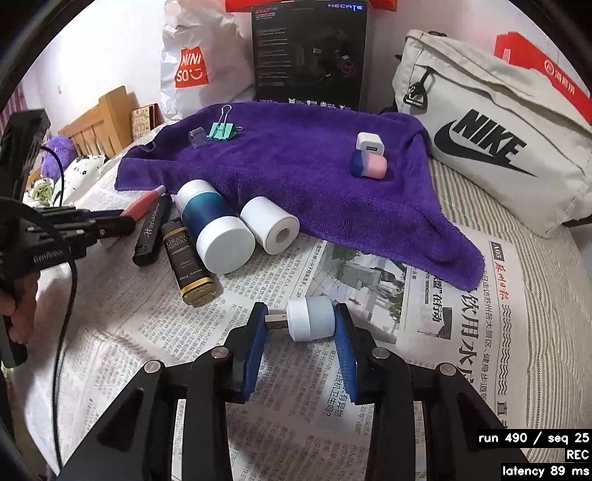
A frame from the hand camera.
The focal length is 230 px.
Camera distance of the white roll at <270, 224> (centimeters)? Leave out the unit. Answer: 13.7
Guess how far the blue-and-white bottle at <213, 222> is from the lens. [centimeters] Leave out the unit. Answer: 12.8
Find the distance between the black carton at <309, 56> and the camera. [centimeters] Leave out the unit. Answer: 28.7
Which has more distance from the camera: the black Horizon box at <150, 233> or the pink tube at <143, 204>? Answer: pink tube
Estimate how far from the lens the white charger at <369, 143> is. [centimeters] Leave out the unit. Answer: 21.7
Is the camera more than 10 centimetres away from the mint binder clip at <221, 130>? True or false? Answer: True
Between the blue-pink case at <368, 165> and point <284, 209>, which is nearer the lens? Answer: point <284, 209>
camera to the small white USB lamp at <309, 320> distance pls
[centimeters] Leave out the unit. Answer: 10.7
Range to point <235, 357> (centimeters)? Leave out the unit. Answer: 7.4
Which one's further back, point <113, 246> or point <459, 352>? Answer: point <113, 246>
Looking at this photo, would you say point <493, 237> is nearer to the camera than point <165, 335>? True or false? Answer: False
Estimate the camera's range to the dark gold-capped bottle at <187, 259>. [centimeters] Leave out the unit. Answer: 14.2
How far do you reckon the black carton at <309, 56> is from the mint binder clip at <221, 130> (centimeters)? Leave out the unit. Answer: 21.1
